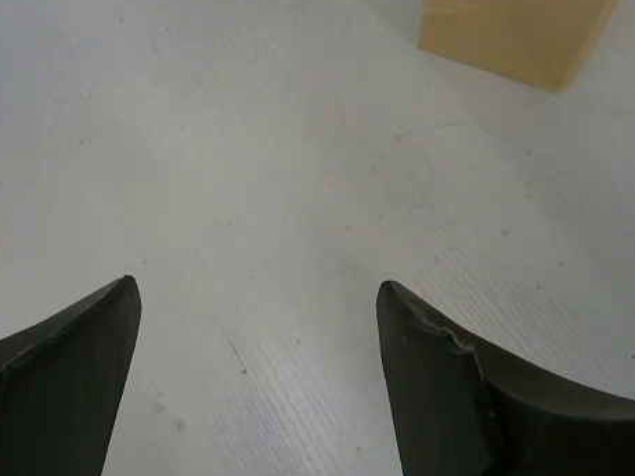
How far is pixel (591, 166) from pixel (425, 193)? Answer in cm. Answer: 8.4 centimetres
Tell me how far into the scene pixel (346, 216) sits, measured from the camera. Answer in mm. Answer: 305 millimetres
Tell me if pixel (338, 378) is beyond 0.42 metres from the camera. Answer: nope
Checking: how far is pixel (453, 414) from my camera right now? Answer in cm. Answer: 9.0 centimetres
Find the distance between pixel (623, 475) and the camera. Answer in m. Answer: 0.052 metres
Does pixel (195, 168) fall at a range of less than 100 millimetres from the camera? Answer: nope
